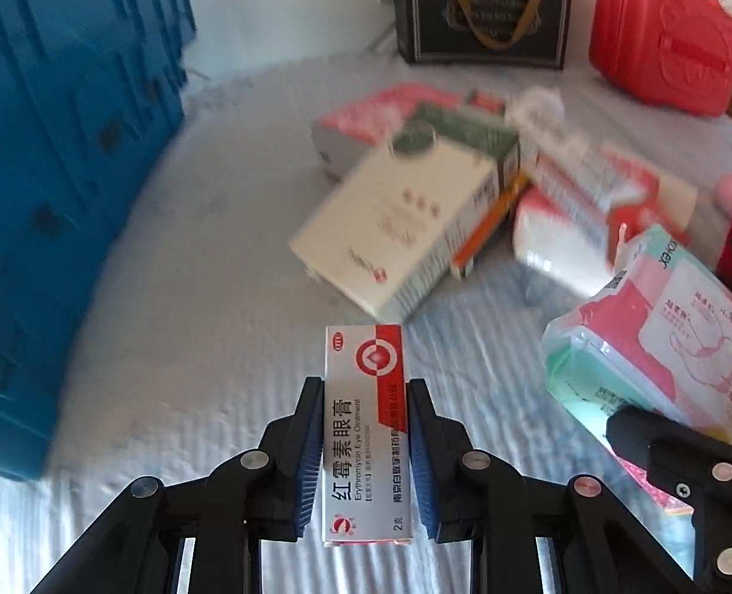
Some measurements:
Input: Where in the image do you see any pack, and how far from the camera (in m)?
Output: (668, 339), 0.086 m
Input: How big is the depth gap between point (366, 163) and the ointment box at (365, 423)? Tell me briefly.
Output: By about 0.117 m.
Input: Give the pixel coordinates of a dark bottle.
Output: I can't answer that: there isn't a dark bottle in the photo.
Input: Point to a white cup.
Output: I can't tell, because I don't see any white cup.
Input: Length of the straight line joining point (478, 140) and point (474, 239)? Tell me briefly.
Output: It's about 0.061 m.
